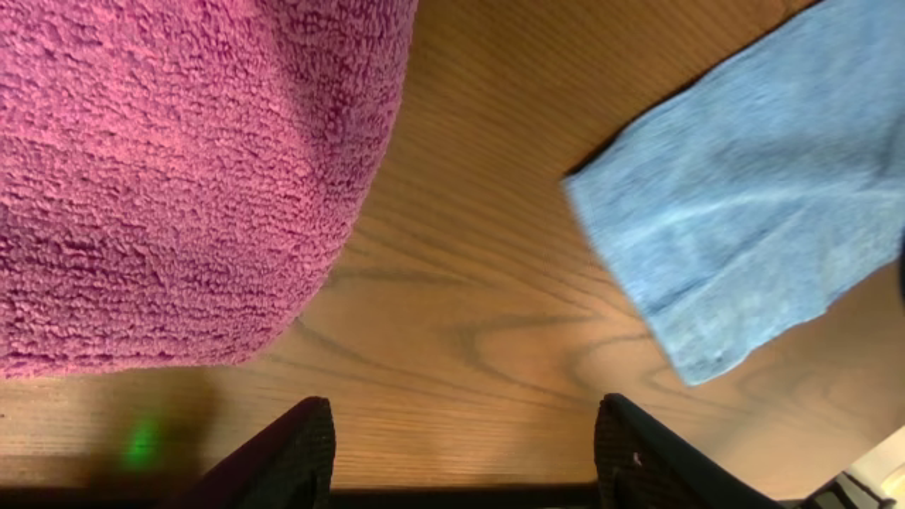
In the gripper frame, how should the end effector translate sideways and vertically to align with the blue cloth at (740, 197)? 7.0 inches to the right, 0.8 inches down
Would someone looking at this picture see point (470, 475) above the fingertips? no
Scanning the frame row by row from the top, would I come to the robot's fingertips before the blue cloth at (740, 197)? no
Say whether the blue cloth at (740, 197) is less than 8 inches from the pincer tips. no
